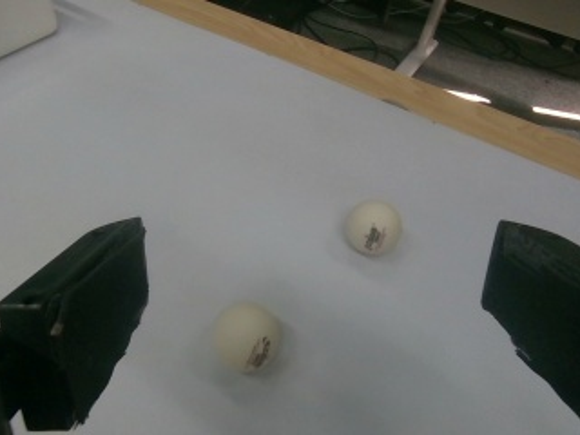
<question>Please check if the white ball near <247, 328>'s width goes beyond 20 millimeters. True or false?</question>
<answer>true</answer>
<question>In this picture, how far from the camera is the white ball near <247, 328>? No need to be exact.</question>
<answer>218 millimeters</answer>
